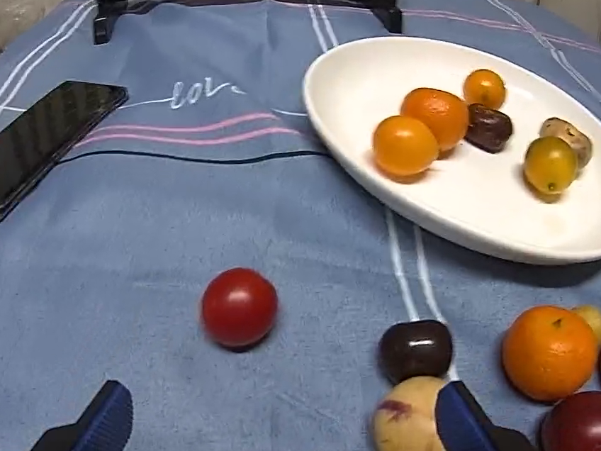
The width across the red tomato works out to 3.2 cm.
